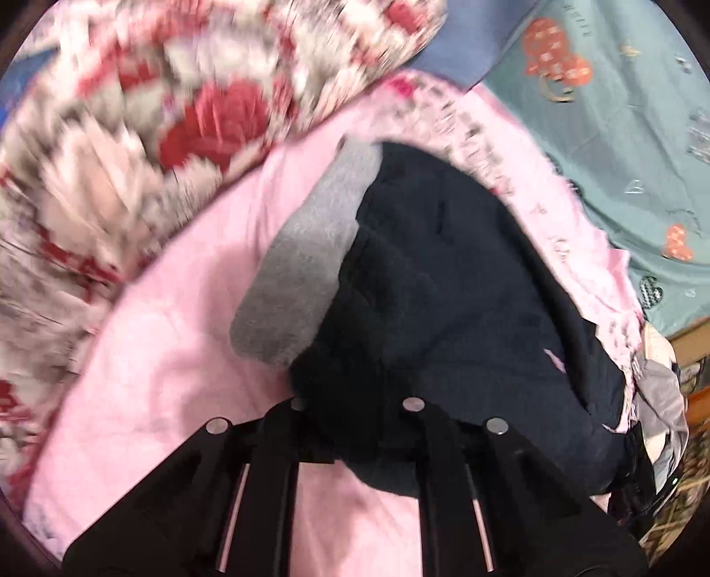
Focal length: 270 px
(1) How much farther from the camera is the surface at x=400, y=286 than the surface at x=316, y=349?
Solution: Roughly 0.032 m.
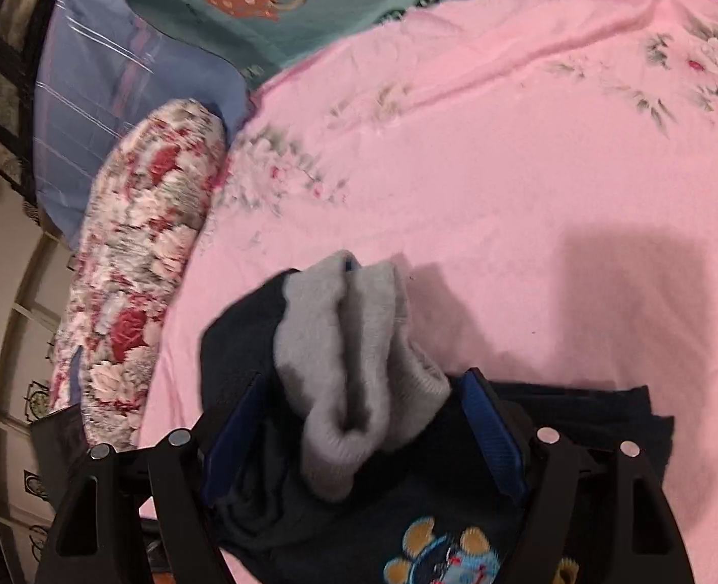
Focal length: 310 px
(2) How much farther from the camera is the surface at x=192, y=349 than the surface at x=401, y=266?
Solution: Roughly 0.141 m.
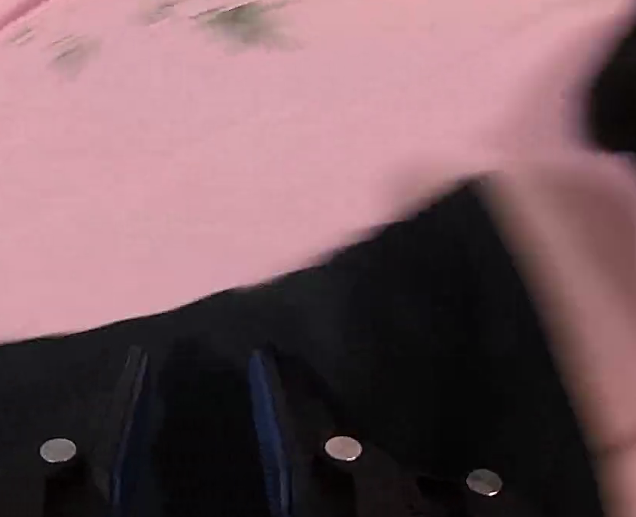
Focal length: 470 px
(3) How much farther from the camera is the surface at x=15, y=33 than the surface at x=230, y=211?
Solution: Roughly 0.095 m.
